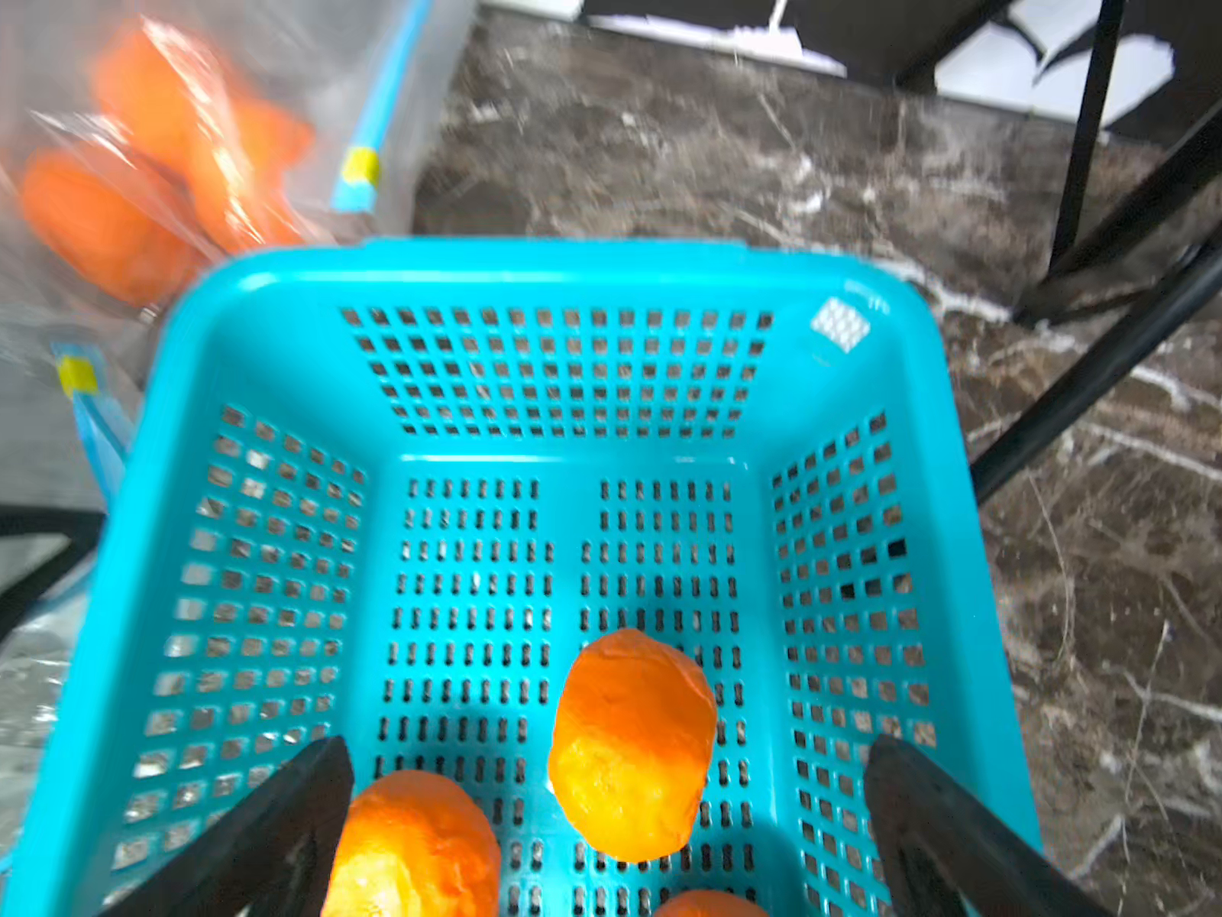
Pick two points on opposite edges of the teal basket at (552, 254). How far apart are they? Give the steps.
Physical size: about 25.9 cm
Edges: (92, 577), (989, 577)
Size in the image = 989 - 92 = 897 px
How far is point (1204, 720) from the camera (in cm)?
24.0
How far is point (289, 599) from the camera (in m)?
0.208
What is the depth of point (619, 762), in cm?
17.0
